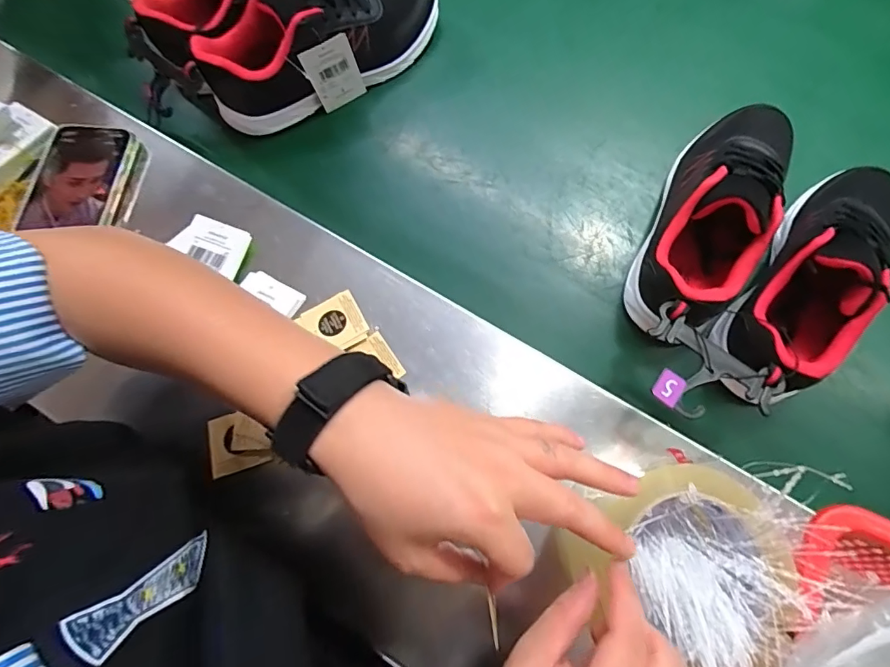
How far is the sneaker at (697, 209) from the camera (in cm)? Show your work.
Opposite edges: (763, 104), (665, 342)
Actual size parallel to the image plane ≈ 23.5 cm
Size in the image = √((763 - 665)² + (342 - 104)²) = 257 px
Focal length ≈ 460 px
Distance from the camera = focal length × actual size / size in the image = 460 × 23.5 / 257 = 42.1 cm
